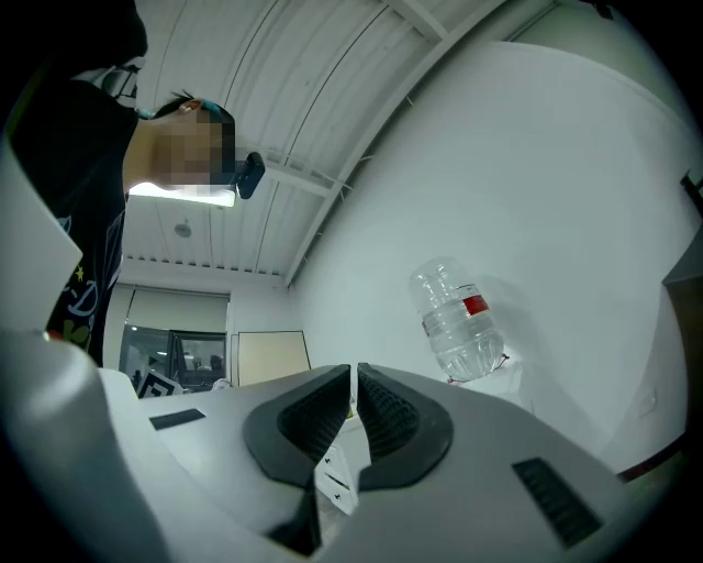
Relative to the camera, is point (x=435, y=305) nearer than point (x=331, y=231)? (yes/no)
yes
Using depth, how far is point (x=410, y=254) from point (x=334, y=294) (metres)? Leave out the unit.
0.96
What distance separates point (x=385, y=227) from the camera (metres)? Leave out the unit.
1.22
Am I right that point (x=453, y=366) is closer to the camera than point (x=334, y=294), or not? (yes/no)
yes
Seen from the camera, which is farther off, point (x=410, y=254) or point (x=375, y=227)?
point (x=375, y=227)
